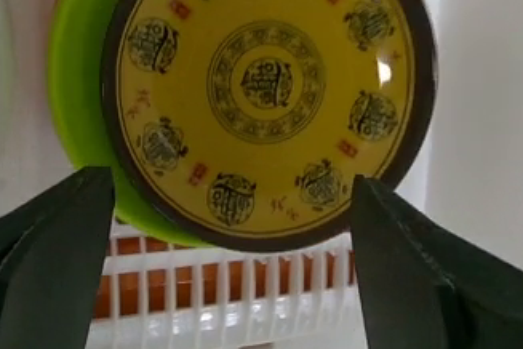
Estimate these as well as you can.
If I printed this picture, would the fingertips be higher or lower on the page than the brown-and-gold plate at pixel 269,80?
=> lower
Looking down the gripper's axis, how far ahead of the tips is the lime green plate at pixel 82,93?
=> 8.3 cm
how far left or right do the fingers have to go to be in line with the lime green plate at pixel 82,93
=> left: 6.3 cm
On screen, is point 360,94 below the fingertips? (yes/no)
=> no
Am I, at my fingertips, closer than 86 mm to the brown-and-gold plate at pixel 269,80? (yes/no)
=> no
